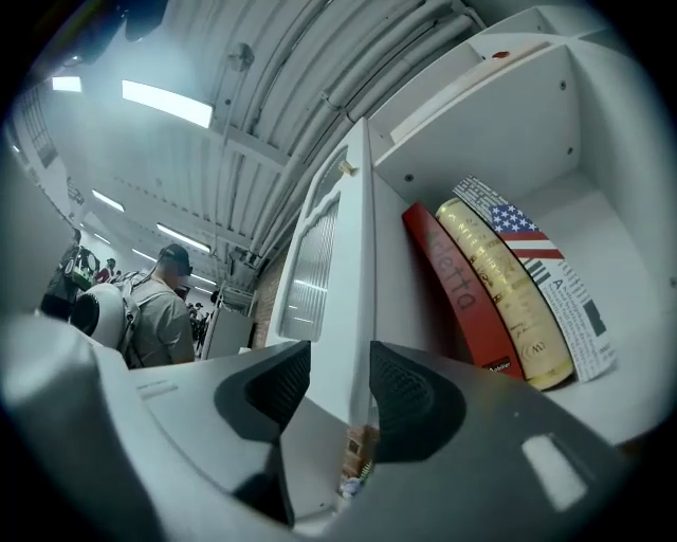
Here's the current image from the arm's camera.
- If you measured straight from the spot at (475, 230) to the spot at (387, 221) with a ruler, what would you get in centimeters? Tell me briefly.
- That's roughly 10.8 centimeters.
- If you measured straight from the spot at (432, 221) to the spot at (352, 184) with a ruler, what would you get in centimeters? Tell me briefly.
- That's roughly 12.9 centimeters.
- If you measured straight from the spot at (369, 283) to the spot at (205, 301) with a ruler, what would you get in centimeters? Tell me briefly.
- That's roughly 578.9 centimeters.
- If I'm looking through this camera, how far away is the spot at (205, 301) in centimeters? Tell me briefly.
- The depth is 405.6 centimeters.
- I'd like the distance from the camera to the spot at (352, 184). In centimeters, please. Tell me briefly.
- It's 23.2 centimeters away.
- Which is closer to the camera if you compare the spot at (475, 230) and the spot at (432, 221)? Tell me briefly.
- The spot at (475, 230) is nearer.
- Pick the nearer of the spot at (387, 221) and the spot at (226, 151). Tell me briefly.
- Pretty sure it's the spot at (387, 221).
